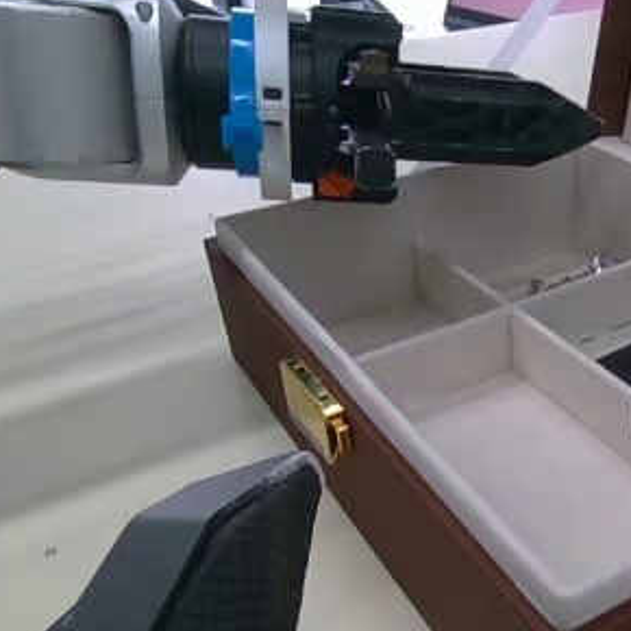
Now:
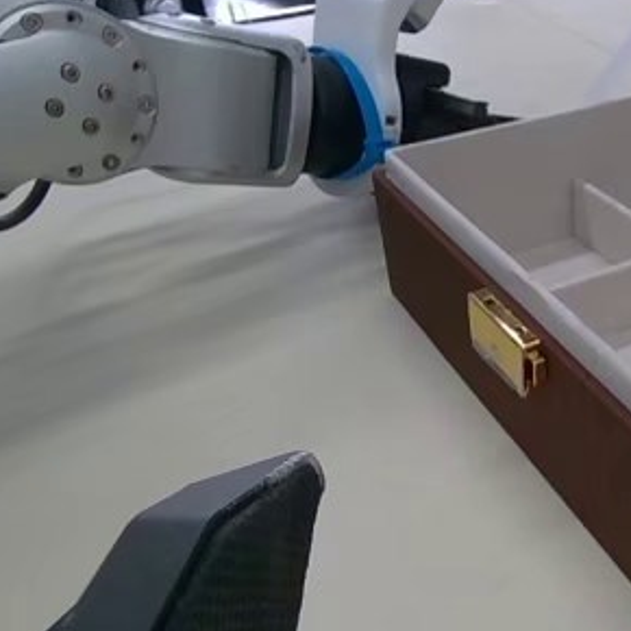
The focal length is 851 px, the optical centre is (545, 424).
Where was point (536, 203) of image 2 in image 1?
[376, 267]
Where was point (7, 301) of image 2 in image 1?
out of view
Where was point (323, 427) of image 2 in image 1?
[147, 499]
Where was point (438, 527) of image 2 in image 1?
hidden
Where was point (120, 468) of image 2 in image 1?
out of view
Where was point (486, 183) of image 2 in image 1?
[323, 249]
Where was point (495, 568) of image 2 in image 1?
out of view
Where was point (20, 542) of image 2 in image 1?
out of view
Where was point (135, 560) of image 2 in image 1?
on the gripper
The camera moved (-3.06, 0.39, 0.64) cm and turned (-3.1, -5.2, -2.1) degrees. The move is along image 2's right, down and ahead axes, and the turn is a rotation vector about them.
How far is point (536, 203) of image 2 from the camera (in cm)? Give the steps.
In image 1: (376, 267)
Lens distortion: small
Without the rotation = (376, 267) rotated by (3.1, 5.2, 2.1) degrees = (460, 217)
Disparity in x = 460 - 536 = -76 px
Pixels from centre = 460 - 545 = -85 px
Depth = (focal length * move right - pixels from centre * move ahead) / disparity = (851 * (-3.06) - (-85) * 0.64) / (-76) = (-2604.06 - (-54.4)) / (-76) = -2549.66 / (-76) = 33.5 cm
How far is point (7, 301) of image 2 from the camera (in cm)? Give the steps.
In image 1: out of view, so can't triangulate
Depth ~ 34.2 cm
